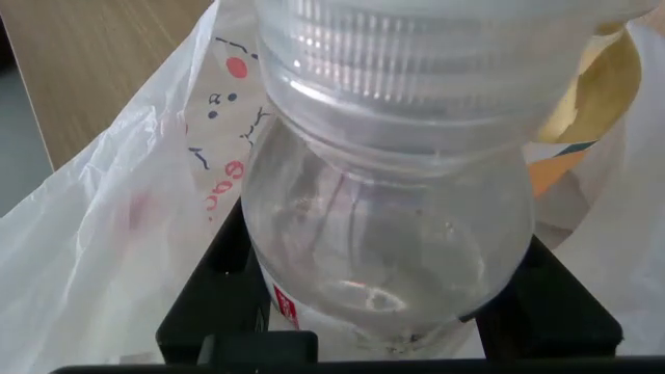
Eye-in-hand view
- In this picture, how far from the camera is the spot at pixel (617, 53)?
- 10.4 cm
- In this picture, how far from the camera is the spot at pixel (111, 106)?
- 28.3 cm
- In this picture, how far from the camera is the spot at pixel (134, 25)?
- 34.5 cm
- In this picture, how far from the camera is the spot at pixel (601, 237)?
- 15.1 cm
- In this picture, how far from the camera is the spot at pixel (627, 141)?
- 15.2 cm
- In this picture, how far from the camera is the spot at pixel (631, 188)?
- 14.7 cm
